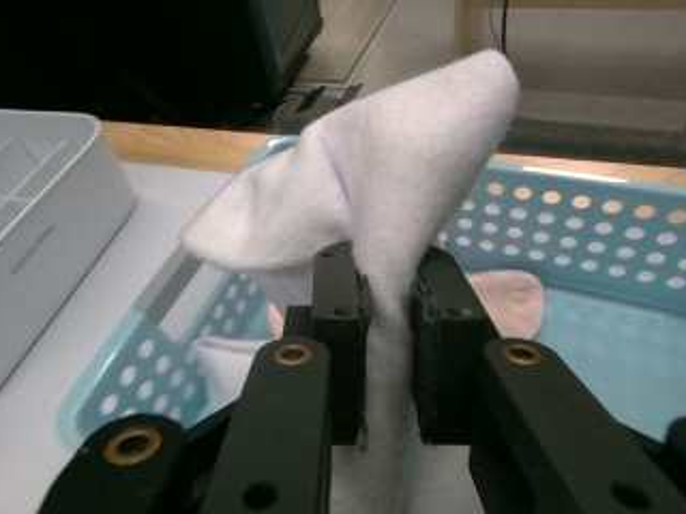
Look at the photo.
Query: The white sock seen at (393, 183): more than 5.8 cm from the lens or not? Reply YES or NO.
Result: YES.
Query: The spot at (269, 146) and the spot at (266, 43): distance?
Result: Around 137.6 cm.
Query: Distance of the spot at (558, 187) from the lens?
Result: Around 24.8 cm.
